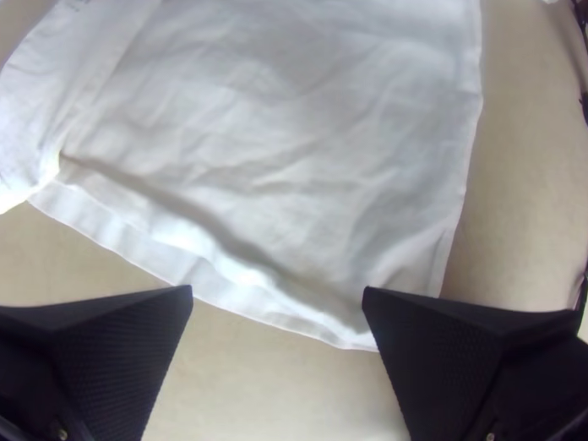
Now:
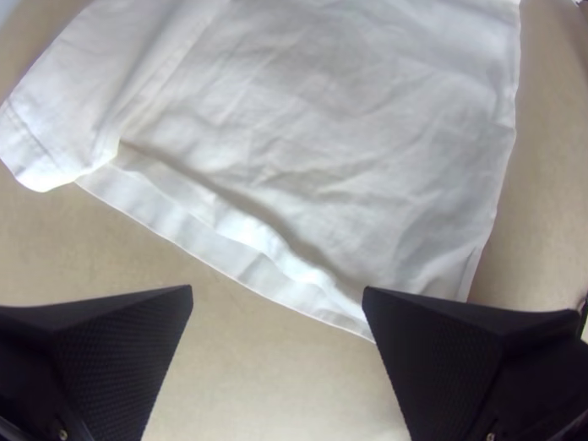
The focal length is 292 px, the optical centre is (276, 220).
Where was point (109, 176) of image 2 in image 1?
[55, 192]
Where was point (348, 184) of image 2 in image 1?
[287, 173]
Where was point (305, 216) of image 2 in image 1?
[239, 212]
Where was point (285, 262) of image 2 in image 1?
[221, 263]
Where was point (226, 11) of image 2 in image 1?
[157, 13]
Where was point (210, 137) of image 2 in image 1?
[142, 140]
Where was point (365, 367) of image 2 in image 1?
[330, 372]
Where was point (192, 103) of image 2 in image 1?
[125, 109]
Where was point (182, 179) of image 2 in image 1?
[116, 187]
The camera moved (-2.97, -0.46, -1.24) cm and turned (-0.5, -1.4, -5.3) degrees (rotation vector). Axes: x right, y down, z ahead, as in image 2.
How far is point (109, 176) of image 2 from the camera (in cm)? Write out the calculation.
In image 1: (55, 192)
Lens distortion: too large to triangulate
Depth: about 16.1 cm
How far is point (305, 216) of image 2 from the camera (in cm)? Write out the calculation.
In image 1: (239, 212)
Lens distortion: small
With the camera's turn undone = (239, 212) rotated by (0.5, 1.4, 5.3) degrees = (247, 206)
Parallax in x = 247 - 305 = -58 px
Pixels from centre = 247 - 276 = -29 px
Depth = (focal length * move right - pixels from centre * move ahead) / parallax = (292 * (-2.97) - (-29) * (-1.24)) / (-58) = (-867.24 - 35.96) / (-58) = -903.2 / (-58) = 15.6 cm
